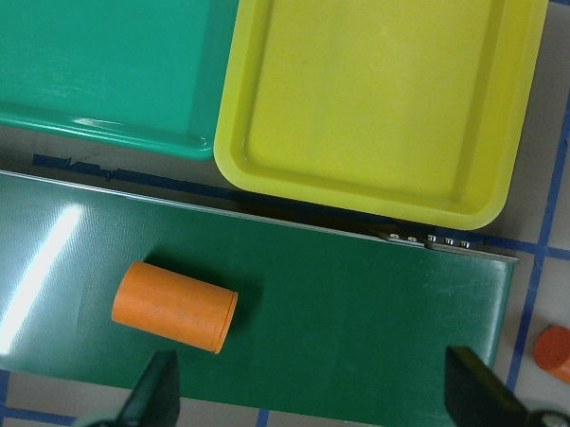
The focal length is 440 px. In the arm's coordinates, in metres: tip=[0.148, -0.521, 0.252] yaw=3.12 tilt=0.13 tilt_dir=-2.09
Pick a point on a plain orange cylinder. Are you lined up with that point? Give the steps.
Plain orange cylinder: at (158, 301)
Spot straight below the gripper: (278, 274)
Offset right in the picture ≈ -0.088 m
Offset up in the picture ≈ -0.012 m
Picture right, in the arm's axes = (cos(yaw), sin(yaw)) = (cos(3.12), sin(3.12)) = (-1.000, 0.022)
Picture up, in the arm's axes = (-sin(yaw), cos(yaw)) = (-0.022, -1.000)
Move = offset right × picture right + offset up × picture up = -0.088 × (-1.000, 0.022) + (-0.012) × (-0.022, -1.000) = (0.088, 0.010) m
Target = tip + move = (0.148, -0.521) + (0.088, 0.010) = (0.236, -0.511) m
Length of the move = √(0.088² + 0.010²) = 0.089 m
Lined up (within 0.02 m)? 0.089 ≥ 0.02, so no
